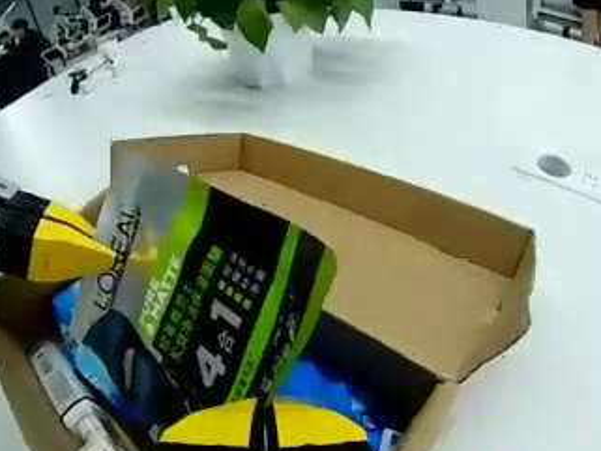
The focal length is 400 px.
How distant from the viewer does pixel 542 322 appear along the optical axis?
24.3 cm

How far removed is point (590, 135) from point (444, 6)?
9.602 ft

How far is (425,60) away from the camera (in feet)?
2.062

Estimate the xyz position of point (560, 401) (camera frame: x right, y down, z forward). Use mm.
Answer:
(172, 112, 197)

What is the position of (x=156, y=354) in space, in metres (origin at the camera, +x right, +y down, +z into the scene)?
(-0.062, 0.057, 0.157)

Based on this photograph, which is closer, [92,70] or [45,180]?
[45,180]

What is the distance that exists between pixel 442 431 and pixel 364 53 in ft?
2.201

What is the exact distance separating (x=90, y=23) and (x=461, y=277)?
6.433 m

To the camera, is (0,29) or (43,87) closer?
(43,87)

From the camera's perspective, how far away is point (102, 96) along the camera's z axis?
841mm

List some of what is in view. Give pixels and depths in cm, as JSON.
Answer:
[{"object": "box", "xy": [450, 274], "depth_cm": 26.0}, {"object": "pouch", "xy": [208, 311], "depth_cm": 14.7}, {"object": "small tube", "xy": [64, 384], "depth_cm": 23.0}]

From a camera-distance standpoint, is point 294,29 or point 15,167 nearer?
point 294,29

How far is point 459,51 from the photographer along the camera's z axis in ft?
2.138

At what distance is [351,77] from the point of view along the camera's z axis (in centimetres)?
61.1

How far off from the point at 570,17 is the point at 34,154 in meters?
3.122

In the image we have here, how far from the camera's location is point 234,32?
56.1cm

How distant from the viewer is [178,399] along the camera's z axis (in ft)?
0.493

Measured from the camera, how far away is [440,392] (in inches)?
5.53
